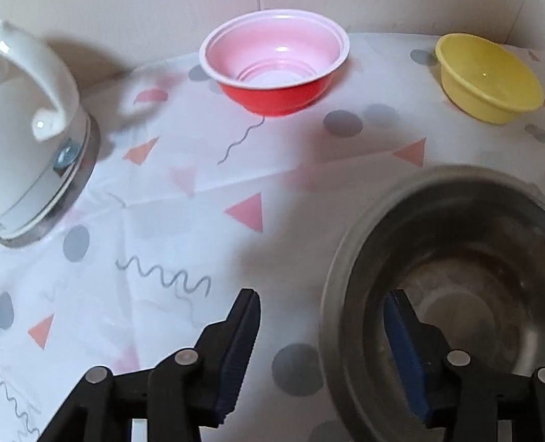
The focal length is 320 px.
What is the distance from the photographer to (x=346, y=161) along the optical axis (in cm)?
22.8

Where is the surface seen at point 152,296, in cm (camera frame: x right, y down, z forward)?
(-8.1, 5.0, 19.3)

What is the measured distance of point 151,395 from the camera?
63mm

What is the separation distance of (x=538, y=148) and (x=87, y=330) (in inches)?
16.65

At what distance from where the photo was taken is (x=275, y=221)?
211mm

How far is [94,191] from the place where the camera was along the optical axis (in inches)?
9.19

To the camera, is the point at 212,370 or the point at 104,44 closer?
the point at 212,370

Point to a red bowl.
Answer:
(274, 66)

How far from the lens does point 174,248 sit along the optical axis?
0.207 m

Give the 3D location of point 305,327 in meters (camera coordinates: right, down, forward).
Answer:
(0.019, 0.064, 0.179)

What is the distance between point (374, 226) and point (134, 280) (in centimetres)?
15.8

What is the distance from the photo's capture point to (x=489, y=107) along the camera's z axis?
21.9cm

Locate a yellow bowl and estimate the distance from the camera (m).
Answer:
(486,76), 0.266 m

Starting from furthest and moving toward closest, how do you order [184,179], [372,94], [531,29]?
[531,29] → [372,94] → [184,179]

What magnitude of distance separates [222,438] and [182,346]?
6.1cm

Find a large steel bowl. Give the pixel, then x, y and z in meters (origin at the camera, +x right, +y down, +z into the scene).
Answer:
[467,266], at (0.131, 0.032, 0.181)

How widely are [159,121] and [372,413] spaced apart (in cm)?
26.9

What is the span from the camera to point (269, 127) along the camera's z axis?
0.817 ft

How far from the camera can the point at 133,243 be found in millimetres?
210

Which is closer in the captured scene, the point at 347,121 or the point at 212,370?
the point at 212,370
